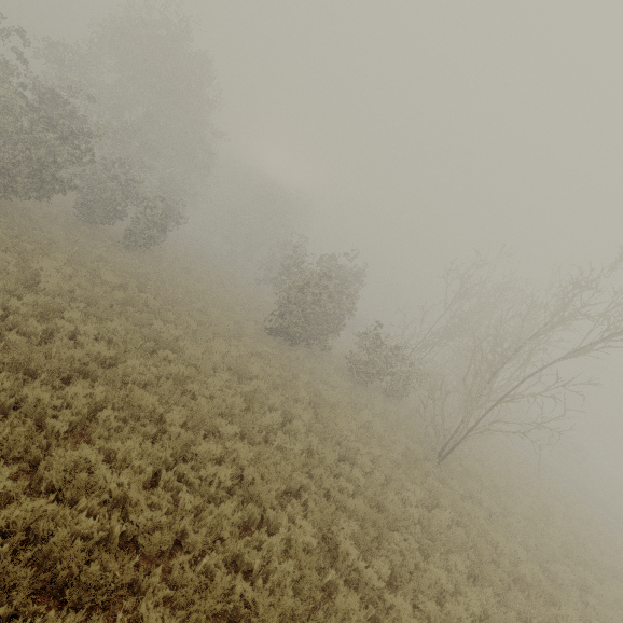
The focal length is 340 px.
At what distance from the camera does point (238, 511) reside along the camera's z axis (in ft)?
22.4

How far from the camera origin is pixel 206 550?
18.1 feet

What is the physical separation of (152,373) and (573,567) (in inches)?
583

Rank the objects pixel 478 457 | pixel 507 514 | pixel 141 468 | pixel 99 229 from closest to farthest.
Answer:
1. pixel 141 468
2. pixel 507 514
3. pixel 478 457
4. pixel 99 229

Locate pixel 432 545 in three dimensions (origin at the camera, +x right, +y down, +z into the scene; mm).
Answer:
(2959, 5716, 8382)

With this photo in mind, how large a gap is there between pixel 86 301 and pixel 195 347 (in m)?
3.80

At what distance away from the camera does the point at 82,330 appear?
929 cm

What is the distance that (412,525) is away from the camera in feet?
30.1

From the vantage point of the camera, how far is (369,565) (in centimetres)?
694

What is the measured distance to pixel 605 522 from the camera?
65.3ft

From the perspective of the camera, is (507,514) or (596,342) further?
(507,514)

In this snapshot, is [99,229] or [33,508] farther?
[99,229]

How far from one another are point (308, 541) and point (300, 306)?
42.8ft

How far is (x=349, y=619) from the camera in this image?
5.48 m

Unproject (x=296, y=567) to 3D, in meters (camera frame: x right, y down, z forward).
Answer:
(-0.24, 4.24, 5.74)

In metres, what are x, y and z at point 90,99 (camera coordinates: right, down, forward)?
(-12.64, -12.08, 19.85)

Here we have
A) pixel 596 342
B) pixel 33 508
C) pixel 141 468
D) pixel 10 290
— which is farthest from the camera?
pixel 596 342

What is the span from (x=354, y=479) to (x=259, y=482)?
366 centimetres

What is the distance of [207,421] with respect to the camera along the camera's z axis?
8998 mm

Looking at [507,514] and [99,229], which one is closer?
[507,514]

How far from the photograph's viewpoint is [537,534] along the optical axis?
13.0 meters
